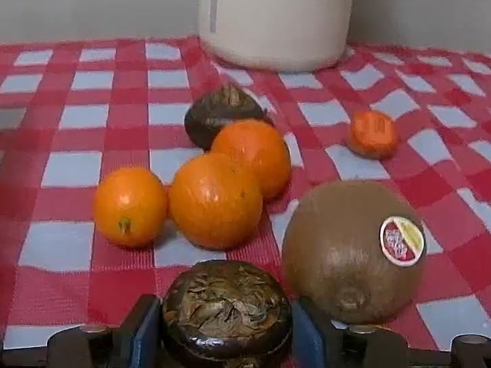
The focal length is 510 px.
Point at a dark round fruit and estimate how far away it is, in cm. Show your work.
Pixel: (225, 311)
Endpoints: (163, 322), (290, 322)
Size in the image = 290 - 163 = 127 px
Real size ≈ 3.4 cm
Depth = focal length * real size / size in the image = 510 * 3.4 / 127 = 13.7 cm
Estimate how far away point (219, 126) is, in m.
0.261
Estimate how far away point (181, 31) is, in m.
0.476
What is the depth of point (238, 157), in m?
0.217
